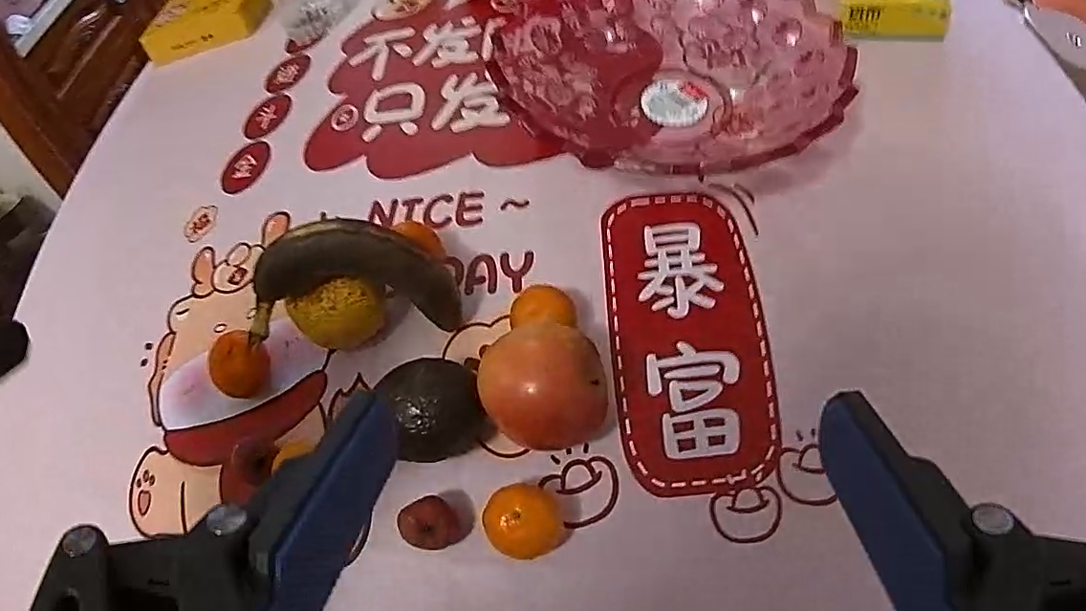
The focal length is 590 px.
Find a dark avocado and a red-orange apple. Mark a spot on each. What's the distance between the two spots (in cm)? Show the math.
Dark avocado: pixel (425, 407), depth ≈ 27.6 cm
Red-orange apple: pixel (542, 383), depth ≈ 26.9 cm
Offset across the image ≈ 6.3 cm
Depth offset = 27.6 − 26.9 = 0.7 cm
Distance = √(offset across the image² + depth offset²) = √(6.3² + 0.7²) = 6.3 cm
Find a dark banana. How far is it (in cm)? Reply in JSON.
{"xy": [362, 260], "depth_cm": 30.2}
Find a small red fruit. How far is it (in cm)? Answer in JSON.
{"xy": [432, 520], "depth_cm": 26.0}
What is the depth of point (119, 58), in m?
1.138
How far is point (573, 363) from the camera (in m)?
0.276
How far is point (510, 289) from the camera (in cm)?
36.6
